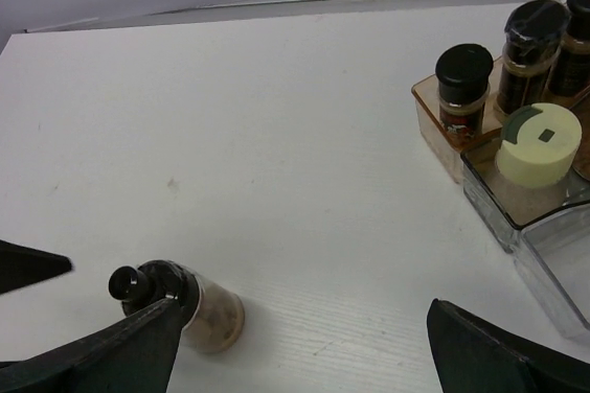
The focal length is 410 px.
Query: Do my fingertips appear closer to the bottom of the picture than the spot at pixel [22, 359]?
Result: no
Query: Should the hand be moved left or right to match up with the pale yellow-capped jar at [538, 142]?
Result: right
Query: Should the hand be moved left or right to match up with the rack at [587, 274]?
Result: right
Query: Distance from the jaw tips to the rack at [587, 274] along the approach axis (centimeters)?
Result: 11.7
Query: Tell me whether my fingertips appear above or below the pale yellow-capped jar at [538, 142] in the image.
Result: below
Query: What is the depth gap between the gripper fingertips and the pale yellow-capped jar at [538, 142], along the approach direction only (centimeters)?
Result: 14.2
